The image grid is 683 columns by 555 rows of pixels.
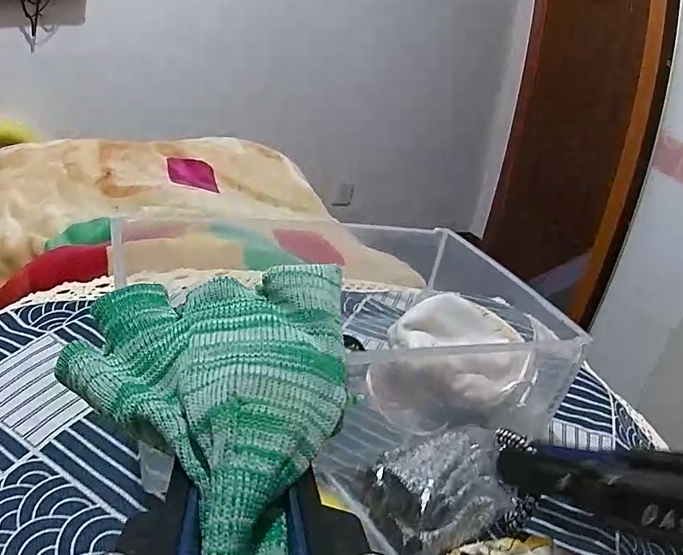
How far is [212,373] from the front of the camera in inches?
4.04

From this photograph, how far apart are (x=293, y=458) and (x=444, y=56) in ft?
7.15

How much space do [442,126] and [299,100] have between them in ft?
2.40

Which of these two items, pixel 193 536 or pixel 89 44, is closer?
pixel 193 536

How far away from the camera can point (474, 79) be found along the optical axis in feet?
6.97

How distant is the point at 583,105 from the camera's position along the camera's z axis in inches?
74.74

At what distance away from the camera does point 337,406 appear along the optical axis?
107 mm

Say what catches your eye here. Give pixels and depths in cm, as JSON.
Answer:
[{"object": "green knitted glove", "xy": [234, 381], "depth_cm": 10.0}]

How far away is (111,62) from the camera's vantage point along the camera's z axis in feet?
4.28

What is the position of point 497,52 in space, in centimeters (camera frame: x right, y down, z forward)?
(77.5, -107.2, 213.0)

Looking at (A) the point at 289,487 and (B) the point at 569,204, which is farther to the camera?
(B) the point at 569,204

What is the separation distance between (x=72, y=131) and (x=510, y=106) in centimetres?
190.8

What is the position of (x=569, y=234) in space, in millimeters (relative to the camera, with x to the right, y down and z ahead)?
(1009, -215, 2043)

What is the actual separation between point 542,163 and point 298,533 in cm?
233.2

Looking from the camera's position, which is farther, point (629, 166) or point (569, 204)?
point (569, 204)

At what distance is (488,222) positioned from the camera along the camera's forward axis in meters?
2.45

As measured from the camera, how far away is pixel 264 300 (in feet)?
0.39

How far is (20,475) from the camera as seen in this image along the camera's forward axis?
17.6 cm
